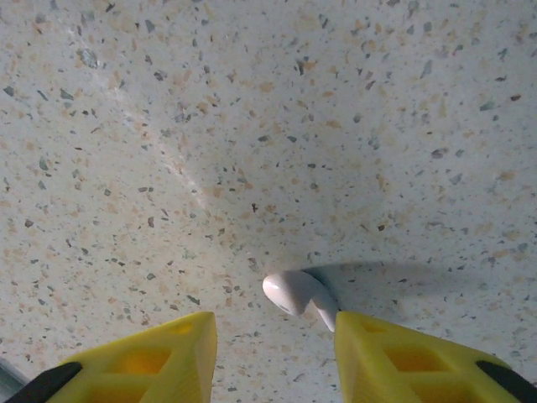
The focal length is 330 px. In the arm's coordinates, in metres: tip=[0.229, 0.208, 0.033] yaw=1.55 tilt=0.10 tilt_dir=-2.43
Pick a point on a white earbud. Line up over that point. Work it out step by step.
White earbud: pixel (294, 294)
Spot straight below the gripper: (278, 287)
Offset right in the image ~ 0.006 m
Offset up in the image ~ -0.001 m
Image right, in the arm's axes = (cos(yaw), sin(yaw)) = (cos(1.55), sin(1.55)) = (0.021, 1.000)
Image up, in the arm's axes = (-sin(yaw), cos(yaw)) = (-1.000, 0.021)
Move = offset right * image right + offset up * image up = 0.006 * (0.021, 1.000) + (-0.001) * (-1.000, 0.021) = (0.001, 0.006) m
New position = tip + move = (0.229, 0.208) + (0.001, 0.006) = (0.230, 0.214) m
Length of the move = sqrt(0.001**2 + 0.006**2) = 0.006 m
Lined up before the move (within 0.02 m)? 0.006 < 0.02, so yes
